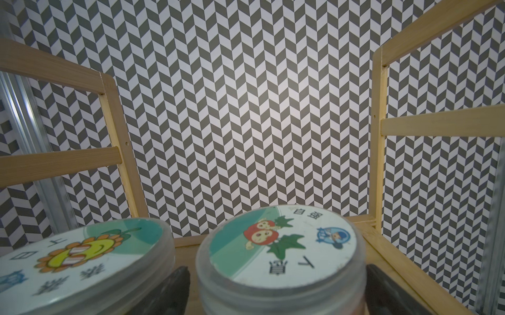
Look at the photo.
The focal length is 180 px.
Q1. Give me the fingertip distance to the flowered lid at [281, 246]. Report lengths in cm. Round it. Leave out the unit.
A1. 2

